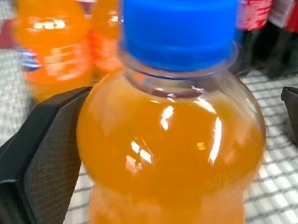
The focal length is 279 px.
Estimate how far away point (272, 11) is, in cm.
28.8
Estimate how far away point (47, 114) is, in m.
0.07
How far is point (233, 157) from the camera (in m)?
0.07
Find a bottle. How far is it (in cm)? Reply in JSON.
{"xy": [170, 135], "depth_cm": 7.0}
